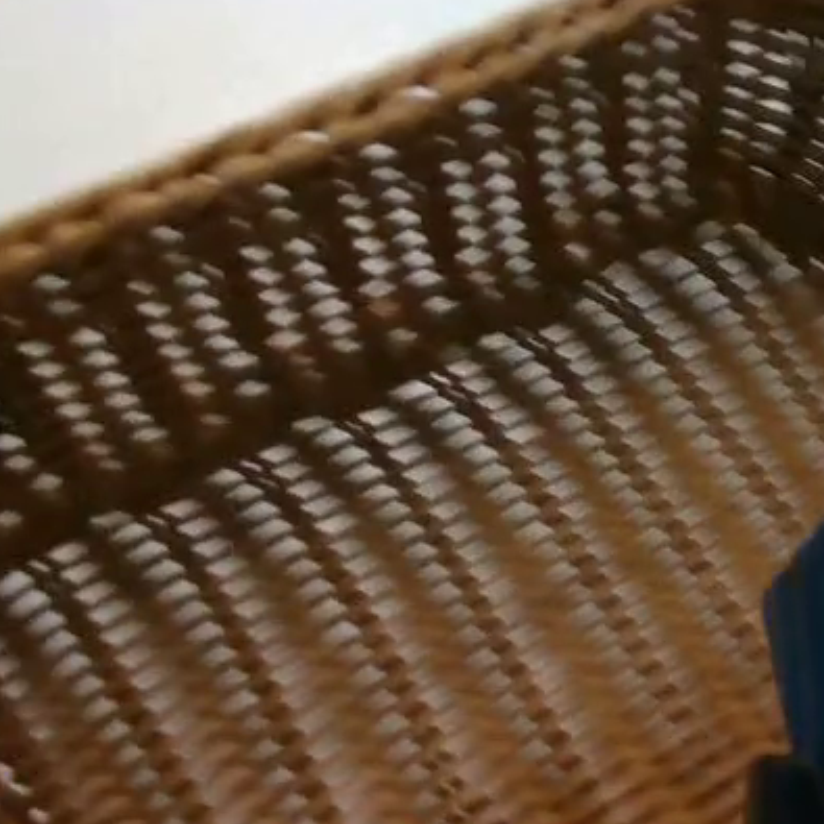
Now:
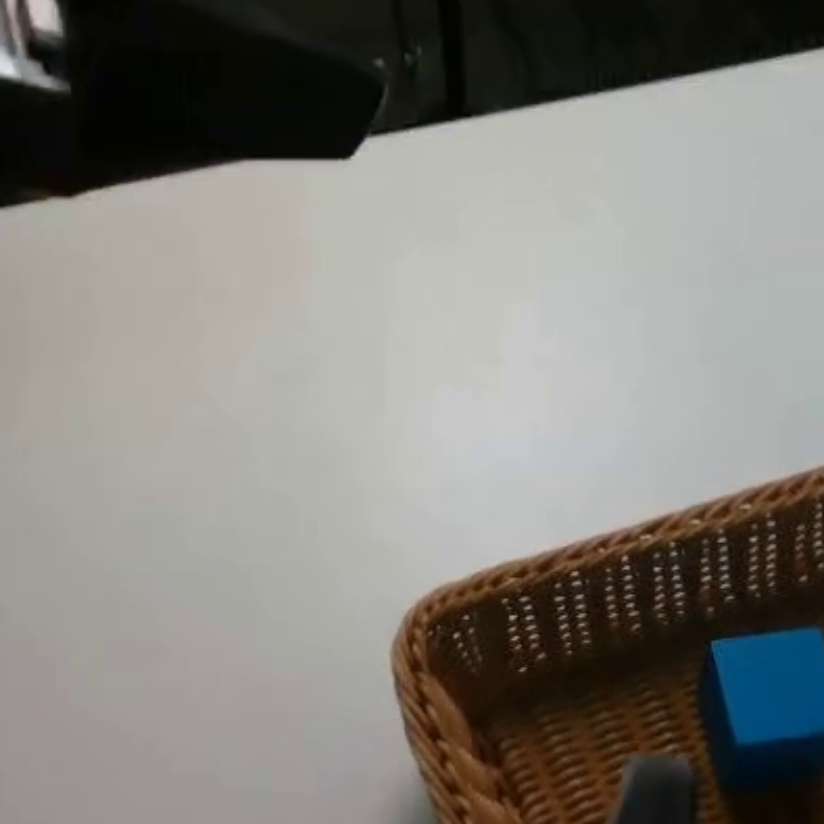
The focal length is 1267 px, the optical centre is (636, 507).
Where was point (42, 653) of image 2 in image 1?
out of view
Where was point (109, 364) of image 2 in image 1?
out of view
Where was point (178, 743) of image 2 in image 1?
out of view
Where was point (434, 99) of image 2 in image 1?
out of view
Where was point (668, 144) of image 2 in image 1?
out of view
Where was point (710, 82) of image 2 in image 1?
out of view
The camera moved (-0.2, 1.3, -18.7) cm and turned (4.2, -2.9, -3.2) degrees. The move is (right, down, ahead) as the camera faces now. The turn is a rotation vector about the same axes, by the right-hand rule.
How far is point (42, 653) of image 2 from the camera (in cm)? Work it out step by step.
Same point in image 1: out of view, so can't triangulate
Depth ≈ 57.2 cm
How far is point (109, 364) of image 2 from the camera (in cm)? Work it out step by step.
Same point in image 1: out of view, so can't triangulate
Depth ≈ 66.2 cm
